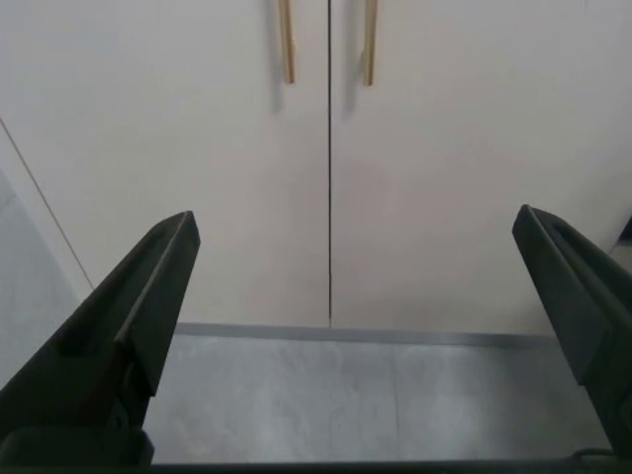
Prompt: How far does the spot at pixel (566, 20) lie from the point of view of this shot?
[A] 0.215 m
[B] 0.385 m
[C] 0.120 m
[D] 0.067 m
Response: [B] 0.385 m

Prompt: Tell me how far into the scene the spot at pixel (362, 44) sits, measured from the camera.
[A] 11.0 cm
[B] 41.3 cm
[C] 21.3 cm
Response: [B] 41.3 cm

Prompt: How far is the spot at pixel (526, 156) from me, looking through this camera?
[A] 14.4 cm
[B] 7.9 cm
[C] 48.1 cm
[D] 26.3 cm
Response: [C] 48.1 cm

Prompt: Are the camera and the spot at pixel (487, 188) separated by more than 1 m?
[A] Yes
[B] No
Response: [B] No

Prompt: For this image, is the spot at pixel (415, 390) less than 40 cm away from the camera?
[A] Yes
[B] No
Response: [B] No

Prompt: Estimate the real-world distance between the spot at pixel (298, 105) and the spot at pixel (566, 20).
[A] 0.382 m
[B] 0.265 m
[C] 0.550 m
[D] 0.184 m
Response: [B] 0.265 m

